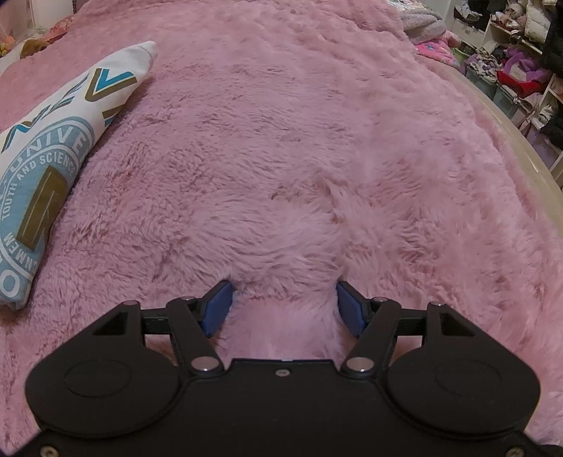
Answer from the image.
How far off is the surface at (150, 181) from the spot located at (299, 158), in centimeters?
roughly 12.1 cm
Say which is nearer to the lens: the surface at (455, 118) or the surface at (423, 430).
It's the surface at (423, 430).
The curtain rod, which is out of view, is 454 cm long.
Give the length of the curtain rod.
The curtain rod is 454 cm long.
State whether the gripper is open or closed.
The gripper is open.
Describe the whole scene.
A black gripper with blue-tipped fingers reaches over a wide, fluffy pink surface that looks like a covered bed. A white cushion with a blue and brown pattern lies at the left. Shelves crowded with clothes and fabric items are visible in the upper right corner.
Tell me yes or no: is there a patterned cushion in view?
Yes, on the left.
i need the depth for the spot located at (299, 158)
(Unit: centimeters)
About 20.6 cm from the camera.
